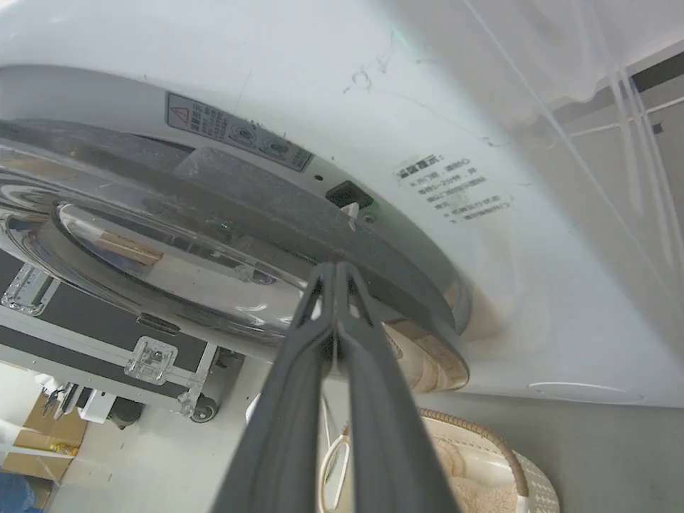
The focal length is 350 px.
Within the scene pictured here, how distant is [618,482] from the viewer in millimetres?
412

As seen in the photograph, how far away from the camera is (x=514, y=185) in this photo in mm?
142

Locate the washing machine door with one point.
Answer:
(172, 213)

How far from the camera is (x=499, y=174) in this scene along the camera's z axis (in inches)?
5.45

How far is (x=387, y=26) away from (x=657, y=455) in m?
0.546

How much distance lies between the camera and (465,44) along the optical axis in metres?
0.104

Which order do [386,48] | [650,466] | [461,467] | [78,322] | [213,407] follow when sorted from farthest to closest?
[213,407], [78,322], [461,467], [650,466], [386,48]

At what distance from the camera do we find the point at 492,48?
108 millimetres

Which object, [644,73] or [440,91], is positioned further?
[644,73]

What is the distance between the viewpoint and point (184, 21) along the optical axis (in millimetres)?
111

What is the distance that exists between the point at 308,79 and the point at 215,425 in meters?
1.357

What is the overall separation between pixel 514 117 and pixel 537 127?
0.041ft

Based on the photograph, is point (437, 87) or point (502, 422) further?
point (502, 422)

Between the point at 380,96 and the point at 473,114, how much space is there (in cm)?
3.2

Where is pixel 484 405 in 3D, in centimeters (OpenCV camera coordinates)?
(23.1, 24.1, 57.2)

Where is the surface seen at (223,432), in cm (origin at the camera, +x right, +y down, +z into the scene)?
(-40.0, 59.3, 116.4)

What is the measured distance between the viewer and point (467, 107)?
0.386 feet

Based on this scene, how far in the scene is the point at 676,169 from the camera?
51.8 cm
